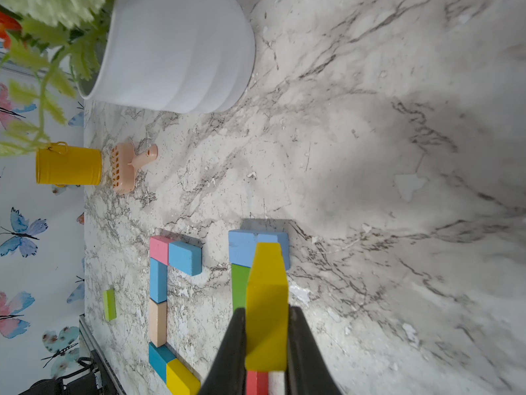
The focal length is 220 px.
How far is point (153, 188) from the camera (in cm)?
36.1
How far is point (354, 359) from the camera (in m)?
0.149
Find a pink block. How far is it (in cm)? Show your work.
Location: (159, 242)
Edge pixels: (157, 260), (162, 236)
Span in pixels = √((162 − 157)² + (260 − 236)²) = 25 px
Real span ≈ 3.4 cm
Distance from the camera = focal length × real span ÷ span in pixels = 220 × 3.4 ÷ 25 = 29.9 cm
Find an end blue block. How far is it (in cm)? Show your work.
Location: (157, 267)
Edge pixels: (158, 261), (158, 302)
Span in pixels = 302 − 261 = 41 px
Real span ≈ 5.6 cm
Distance from the camera = focal length × real span ÷ span in pixels = 220 × 5.6 ÷ 41 = 30.0 cm
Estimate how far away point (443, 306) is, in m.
0.118
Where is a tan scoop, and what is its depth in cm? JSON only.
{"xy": [126, 162], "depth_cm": 40.5}
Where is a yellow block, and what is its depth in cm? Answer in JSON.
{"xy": [267, 288], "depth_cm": 8.3}
